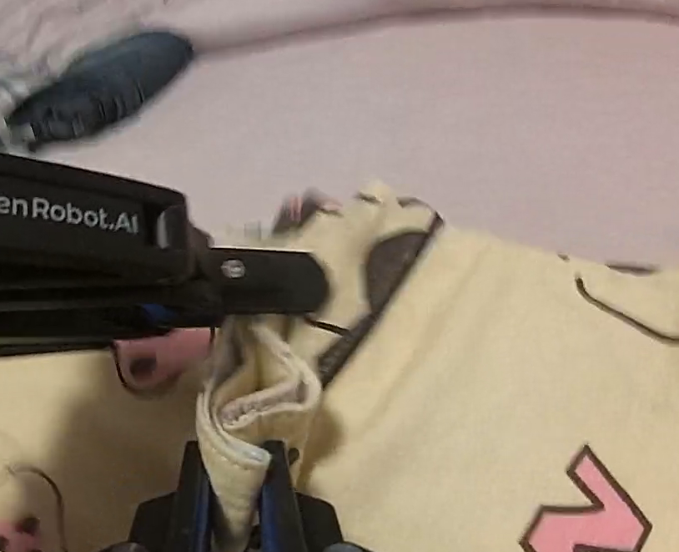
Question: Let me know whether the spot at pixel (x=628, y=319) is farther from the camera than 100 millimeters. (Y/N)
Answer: Y

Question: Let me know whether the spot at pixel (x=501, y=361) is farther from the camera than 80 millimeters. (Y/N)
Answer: Y

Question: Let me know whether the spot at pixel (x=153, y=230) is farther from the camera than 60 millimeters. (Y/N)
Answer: Y

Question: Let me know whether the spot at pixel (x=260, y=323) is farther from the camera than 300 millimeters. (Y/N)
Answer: N

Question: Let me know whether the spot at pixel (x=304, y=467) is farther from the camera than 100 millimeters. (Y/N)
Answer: Y

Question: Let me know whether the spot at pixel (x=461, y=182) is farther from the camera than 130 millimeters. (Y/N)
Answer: Y

